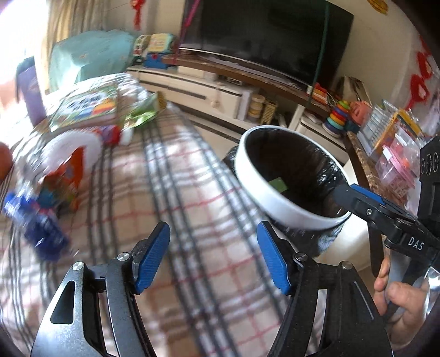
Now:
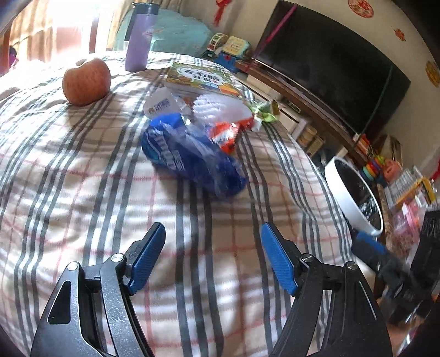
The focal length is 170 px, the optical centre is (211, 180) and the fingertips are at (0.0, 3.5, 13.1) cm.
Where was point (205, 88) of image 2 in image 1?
[75, 120]
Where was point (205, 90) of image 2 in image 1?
[73, 124]
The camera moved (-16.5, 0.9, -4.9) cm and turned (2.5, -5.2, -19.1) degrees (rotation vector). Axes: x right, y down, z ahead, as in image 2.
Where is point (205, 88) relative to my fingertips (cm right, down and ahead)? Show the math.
Same point in image 1: (75, 120)
Lens distortion: too large to triangulate
Depth by eye ≈ 29.4 cm
Right of the camera ≈ -1.3 cm
Down from the camera ≈ -17.9 cm
From the fingertips = (right, down, depth) − fingertips = (-1.3, -17.9, 29.4) − (0.0, 3.5, 13.1) = (-1.3, -21.4, 16.3) cm
Would closing now pinch that exact spot? no
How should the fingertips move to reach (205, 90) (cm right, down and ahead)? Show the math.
Same point in image 1: (73, 124)
Lens distortion: too large to triangulate
Depth by eye ≈ 28.8 cm
Right of the camera ≈ -1.1 cm
Down from the camera ≈ -17.0 cm
From the fingertips = (right, down, depth) − fingertips = (-1.1, -17.0, 28.8) − (0.0, 3.5, 13.1) = (-1.1, -20.5, 15.7) cm
Would closing now pinch that exact spot? no
